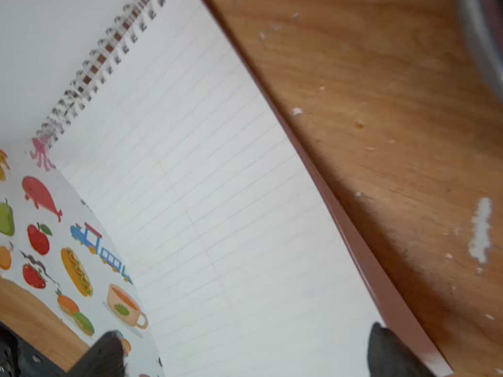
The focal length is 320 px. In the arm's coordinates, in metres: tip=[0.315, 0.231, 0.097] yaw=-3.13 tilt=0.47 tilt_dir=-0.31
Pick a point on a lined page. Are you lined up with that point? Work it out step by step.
Lined page: pixel (218, 207)
Spot straight below the gripper: (319, 223)
Offset right in the picture: about -0.056 m
Offset up in the picture: about -0.002 m
Picture right, in the arm's axes = (cos(yaw), sin(yaw)) = (cos(-3.13), sin(-3.13)) = (-1.000, -0.012)
Picture up, in the arm's axes = (-sin(yaw), cos(yaw)) = (0.012, -1.000)
Move = offset right * picture right + offset up * picture up = -0.056 * (-1.000, -0.012) + (-0.002) * (0.012, -1.000) = (0.056, 0.003) m
Goal = tip + move = (0.315, 0.231) + (0.056, 0.003) = (0.371, 0.234) m
Distance to move = sqrt(0.056^2 + 0.003^2) = 0.056 m
Lined up (within 0.02 m)? 0.056 >= 0.02, so no
